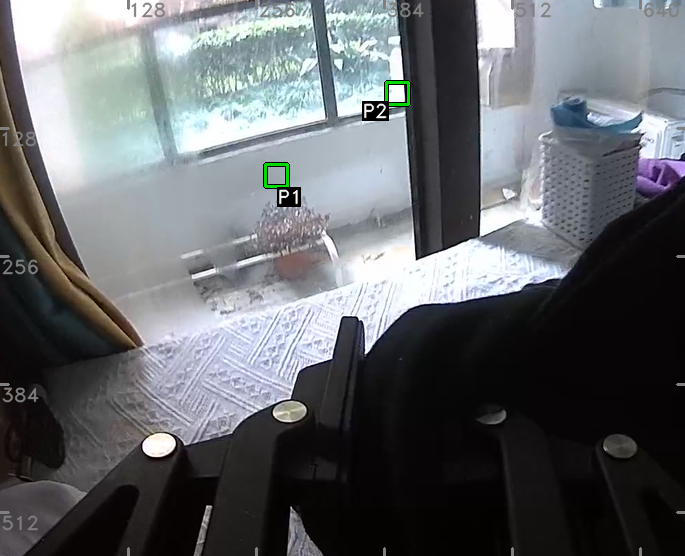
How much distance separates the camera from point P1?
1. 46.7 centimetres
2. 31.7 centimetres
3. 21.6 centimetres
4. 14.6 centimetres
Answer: 1. 46.7 centimetres
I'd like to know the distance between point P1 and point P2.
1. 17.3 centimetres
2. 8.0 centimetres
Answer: 1. 17.3 centimetres
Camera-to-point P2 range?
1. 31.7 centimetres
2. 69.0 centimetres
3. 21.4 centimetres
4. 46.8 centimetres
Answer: 4. 46.8 centimetres
